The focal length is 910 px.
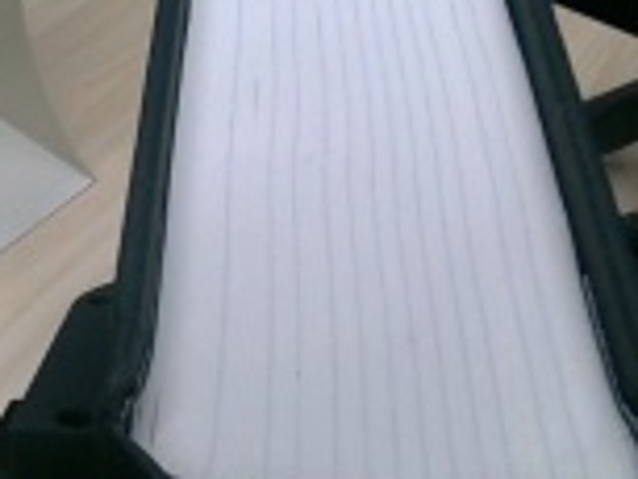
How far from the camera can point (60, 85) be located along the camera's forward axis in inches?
15.73

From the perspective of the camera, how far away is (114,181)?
0.363 metres

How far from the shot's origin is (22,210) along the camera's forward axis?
1.137 ft

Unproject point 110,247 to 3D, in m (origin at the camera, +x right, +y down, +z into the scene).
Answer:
(-0.079, 0.003, 0.339)

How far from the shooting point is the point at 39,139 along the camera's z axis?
0.370 meters

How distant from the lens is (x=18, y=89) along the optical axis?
0.359 metres

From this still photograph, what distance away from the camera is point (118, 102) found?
39.4 cm

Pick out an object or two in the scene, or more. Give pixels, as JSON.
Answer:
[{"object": "black book", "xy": [373, 181]}]

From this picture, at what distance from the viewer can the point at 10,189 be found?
354mm

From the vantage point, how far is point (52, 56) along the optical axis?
41.2cm
